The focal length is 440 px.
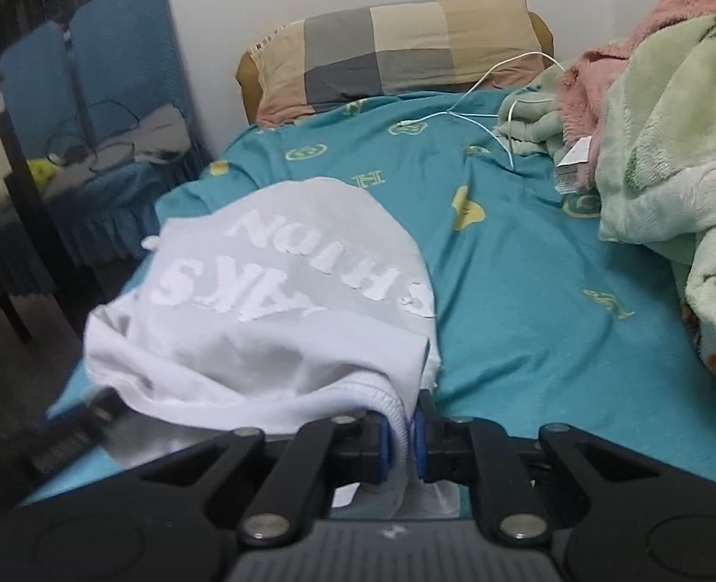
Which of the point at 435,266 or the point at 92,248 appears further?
the point at 92,248

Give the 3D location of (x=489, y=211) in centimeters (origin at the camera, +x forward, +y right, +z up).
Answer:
(48.3, 14.9, 9.2)

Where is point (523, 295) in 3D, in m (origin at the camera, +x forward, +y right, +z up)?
(0.367, 0.145, -0.003)

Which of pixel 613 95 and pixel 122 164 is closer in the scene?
pixel 613 95

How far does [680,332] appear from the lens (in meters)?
0.309

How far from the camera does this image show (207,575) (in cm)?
4.2

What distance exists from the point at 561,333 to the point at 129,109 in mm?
1348

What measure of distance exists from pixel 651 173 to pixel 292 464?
1.102ft

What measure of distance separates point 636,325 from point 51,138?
1558 millimetres

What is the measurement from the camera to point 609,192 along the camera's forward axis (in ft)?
1.171

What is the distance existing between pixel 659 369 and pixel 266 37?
1.143m

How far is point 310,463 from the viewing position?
7.5 cm

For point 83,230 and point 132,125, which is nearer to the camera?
point 83,230

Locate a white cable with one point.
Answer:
[470,116]

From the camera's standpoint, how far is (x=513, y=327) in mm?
334

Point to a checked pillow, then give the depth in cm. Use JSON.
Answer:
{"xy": [401, 58], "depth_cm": 88.4}

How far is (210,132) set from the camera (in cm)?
129.8

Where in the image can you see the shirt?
(271, 307)

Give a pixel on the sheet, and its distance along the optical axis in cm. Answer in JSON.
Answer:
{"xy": [537, 295], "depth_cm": 36.6}

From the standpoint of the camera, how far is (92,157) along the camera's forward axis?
1.030 m

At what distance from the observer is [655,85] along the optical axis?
292mm
